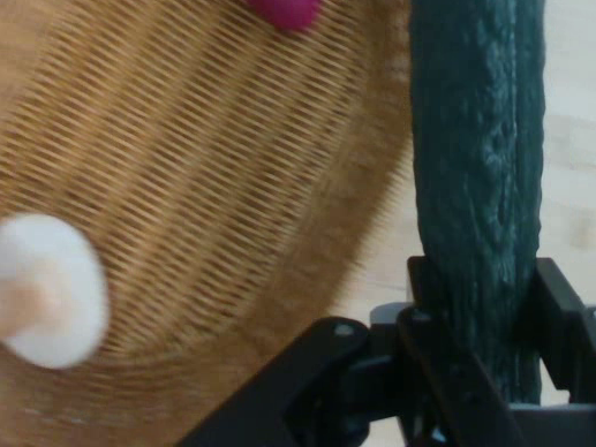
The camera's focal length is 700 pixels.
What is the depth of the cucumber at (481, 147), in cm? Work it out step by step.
Physical span ≈ 2.8 cm
Opposite edges: (413, 150), (542, 146)
Span in pixels = √((542 - 413)² + (150 - 146)²) = 129 px
Distance from the camera = focal length · physical span / span in pixels = 700 · 2.8 / 129 = 15.2 cm
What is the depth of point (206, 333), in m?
0.377
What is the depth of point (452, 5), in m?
0.144
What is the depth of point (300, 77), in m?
0.392
